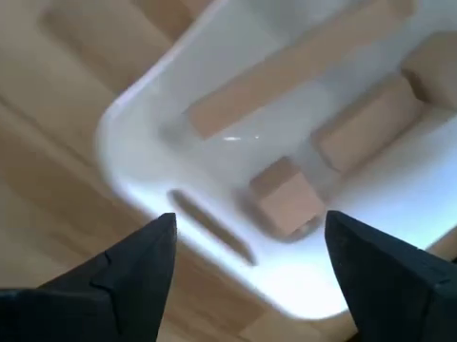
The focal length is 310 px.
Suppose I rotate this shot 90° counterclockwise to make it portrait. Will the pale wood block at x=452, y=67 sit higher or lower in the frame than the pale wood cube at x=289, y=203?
higher
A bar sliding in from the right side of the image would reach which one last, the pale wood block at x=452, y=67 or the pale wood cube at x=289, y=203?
the pale wood cube
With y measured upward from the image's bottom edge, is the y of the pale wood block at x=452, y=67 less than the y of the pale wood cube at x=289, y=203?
no
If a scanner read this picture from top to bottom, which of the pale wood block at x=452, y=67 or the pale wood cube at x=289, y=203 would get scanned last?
the pale wood cube
